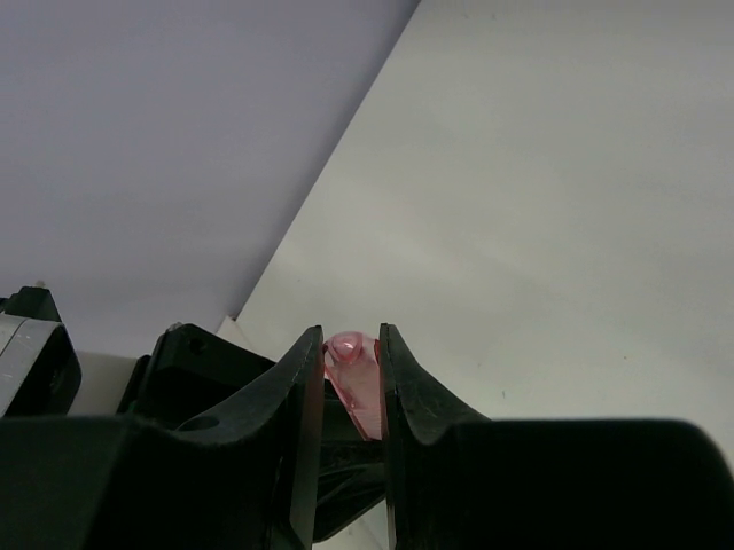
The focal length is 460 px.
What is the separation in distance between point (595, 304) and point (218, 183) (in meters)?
0.532

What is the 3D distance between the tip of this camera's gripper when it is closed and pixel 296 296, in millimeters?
514

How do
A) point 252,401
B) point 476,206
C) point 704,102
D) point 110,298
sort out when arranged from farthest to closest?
point 110,298
point 476,206
point 704,102
point 252,401

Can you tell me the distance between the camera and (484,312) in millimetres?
423

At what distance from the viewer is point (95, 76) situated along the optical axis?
1.768 ft

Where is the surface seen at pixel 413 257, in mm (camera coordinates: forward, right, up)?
(514, 50, 24)

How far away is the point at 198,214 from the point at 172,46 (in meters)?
0.225

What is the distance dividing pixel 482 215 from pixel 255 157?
1.231 ft

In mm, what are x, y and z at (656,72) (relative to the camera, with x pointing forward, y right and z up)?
(387, 248, 178)

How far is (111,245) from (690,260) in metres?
0.665

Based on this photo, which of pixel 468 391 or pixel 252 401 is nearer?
pixel 252 401

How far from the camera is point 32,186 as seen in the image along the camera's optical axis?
0.552 metres

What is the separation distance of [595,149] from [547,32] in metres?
0.179

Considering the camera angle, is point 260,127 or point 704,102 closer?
point 704,102

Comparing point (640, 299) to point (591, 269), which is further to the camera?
point (591, 269)

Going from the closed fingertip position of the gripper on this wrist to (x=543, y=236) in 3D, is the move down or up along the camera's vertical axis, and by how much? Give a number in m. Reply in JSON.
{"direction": "up", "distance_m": 0.057}

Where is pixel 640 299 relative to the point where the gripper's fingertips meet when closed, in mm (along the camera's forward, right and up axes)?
(183, 206, 3)

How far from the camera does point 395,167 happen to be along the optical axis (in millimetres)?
596

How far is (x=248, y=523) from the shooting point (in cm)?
4.0

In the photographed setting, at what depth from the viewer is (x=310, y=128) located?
701 millimetres

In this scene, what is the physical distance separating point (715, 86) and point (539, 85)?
0.536ft

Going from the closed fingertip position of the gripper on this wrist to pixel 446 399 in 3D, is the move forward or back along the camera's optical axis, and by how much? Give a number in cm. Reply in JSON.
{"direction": "back", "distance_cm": 6.4}

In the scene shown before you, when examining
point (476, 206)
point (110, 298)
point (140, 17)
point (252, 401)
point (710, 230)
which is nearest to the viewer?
point (252, 401)

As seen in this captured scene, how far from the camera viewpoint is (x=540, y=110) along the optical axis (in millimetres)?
461

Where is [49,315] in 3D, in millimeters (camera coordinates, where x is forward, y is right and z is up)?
(150, -107, -13)

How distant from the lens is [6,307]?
0.471 feet

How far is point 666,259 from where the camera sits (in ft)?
1.083
